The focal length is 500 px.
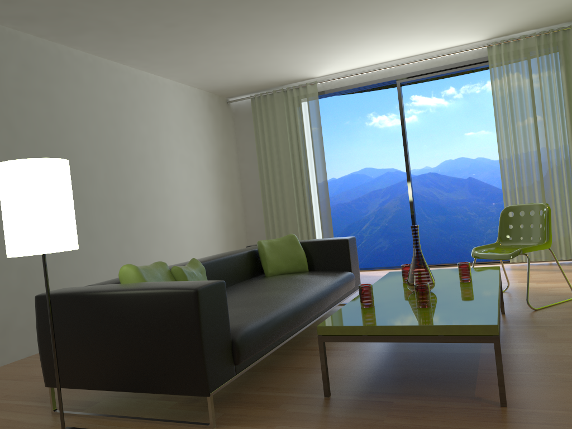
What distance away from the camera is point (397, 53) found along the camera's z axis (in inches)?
233

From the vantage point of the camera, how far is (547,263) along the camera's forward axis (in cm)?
558

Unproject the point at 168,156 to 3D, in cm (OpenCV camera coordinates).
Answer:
(-137, -68, 578)

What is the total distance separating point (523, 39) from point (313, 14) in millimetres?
2706

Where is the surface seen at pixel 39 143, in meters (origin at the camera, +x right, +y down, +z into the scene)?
(-2.07, -0.60, 4.17)

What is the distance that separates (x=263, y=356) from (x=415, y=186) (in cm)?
1030

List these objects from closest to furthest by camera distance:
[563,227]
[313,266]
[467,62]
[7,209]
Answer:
1. [7,209]
2. [313,266]
3. [563,227]
4. [467,62]

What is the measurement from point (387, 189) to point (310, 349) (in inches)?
381

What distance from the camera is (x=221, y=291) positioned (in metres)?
2.34

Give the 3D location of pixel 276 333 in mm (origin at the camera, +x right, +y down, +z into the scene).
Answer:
(-51, 660, 2743)

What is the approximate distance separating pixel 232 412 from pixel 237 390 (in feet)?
0.96

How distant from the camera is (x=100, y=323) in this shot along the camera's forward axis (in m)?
2.37

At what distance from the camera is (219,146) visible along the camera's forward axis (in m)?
6.85

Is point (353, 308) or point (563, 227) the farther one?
point (563, 227)

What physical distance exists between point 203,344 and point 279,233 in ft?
15.9

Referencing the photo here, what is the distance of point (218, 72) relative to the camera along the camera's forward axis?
19.2ft

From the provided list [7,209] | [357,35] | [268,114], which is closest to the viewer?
[7,209]

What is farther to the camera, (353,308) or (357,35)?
(357,35)

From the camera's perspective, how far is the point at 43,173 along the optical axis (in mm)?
2050

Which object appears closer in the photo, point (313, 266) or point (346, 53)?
point (313, 266)

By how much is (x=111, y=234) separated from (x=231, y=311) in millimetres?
2423

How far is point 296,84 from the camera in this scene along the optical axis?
22.5ft

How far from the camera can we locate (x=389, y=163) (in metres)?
12.4
